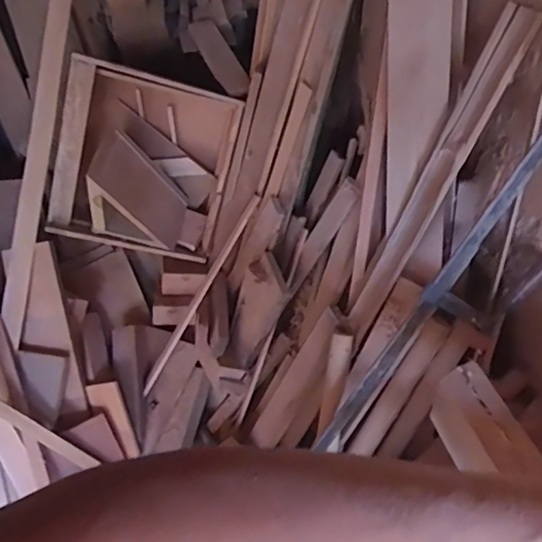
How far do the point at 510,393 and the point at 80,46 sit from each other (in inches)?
56.34

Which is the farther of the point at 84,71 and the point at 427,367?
the point at 84,71

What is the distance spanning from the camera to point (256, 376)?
143.8 centimetres

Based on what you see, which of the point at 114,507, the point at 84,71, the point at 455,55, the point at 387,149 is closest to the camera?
the point at 114,507

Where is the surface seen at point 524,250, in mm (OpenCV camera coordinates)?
(486, -39, 1016)

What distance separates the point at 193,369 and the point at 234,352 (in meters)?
0.116

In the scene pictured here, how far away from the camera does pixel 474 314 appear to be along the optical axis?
98.0 centimetres

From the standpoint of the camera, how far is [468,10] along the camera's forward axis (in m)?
0.949

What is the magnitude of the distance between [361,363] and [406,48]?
0.640 metres

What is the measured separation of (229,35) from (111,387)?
3.378 ft

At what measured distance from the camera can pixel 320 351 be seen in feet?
4.096

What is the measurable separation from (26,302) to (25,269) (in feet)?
0.280

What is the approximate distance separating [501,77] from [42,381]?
120.6 cm

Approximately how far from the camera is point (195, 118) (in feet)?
4.935

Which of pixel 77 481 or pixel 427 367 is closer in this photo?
pixel 77 481

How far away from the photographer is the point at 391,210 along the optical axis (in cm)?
108.7

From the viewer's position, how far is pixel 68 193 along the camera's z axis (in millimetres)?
1383

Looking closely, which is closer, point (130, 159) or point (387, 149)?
point (387, 149)

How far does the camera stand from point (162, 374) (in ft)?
4.626

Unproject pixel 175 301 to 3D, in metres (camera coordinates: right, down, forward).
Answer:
(-0.267, 0.086, 1.487)

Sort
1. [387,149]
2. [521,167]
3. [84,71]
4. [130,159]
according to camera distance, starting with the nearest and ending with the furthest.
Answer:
[521,167], [387,149], [84,71], [130,159]

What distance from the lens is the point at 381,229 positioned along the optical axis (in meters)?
1.129

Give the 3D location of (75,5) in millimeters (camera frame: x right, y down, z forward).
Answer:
(-528, -720, 1434)
